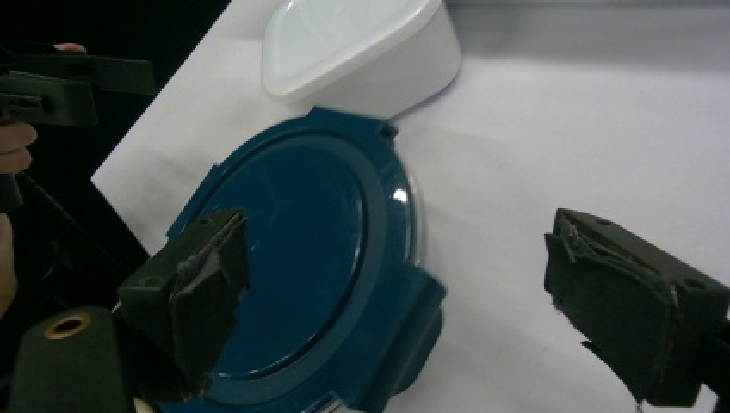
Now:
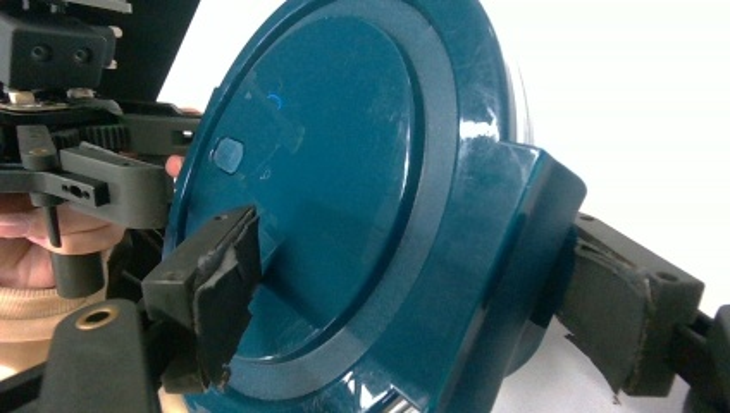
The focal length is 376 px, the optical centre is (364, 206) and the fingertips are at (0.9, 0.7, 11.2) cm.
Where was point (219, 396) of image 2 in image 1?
[199, 404]
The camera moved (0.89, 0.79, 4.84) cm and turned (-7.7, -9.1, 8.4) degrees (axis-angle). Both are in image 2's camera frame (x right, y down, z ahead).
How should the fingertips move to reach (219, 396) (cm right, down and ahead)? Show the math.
Same point in image 1: (199, 404)
Lens distortion: small
Corrected for the turn = (199, 404) rotated by (7.7, 9.1, -8.4) degrees = (297, 351)
Shift in x = 297 - 219 = 78 px
Pixels from centre = 297 - 364 = -67 px
Depth = (focal length * move right - pixels from centre * move ahead) / shift = (376 * 0.89 - (-67) * 4.84) / 78 = (334.64 - (-324.28)) / 78 = 658.92 / 78 = 8.4 cm
Right of the camera = (x - centre x) * depth / focal length = (219 - 364) * 8.4 / 376 = -3.2 cm
Down from the camera = (y - centre y) * depth / focal length = (396 - 206) * 8.4 / 376 = 4.2 cm
Offset = (right, down, depth) - fingertips = (-3.2, 4.2, 8.4) - (0.9, 0.7, 11.2) = (-4.1, 3.5, -2.8) cm
Would closing now pinch that exact spot? no
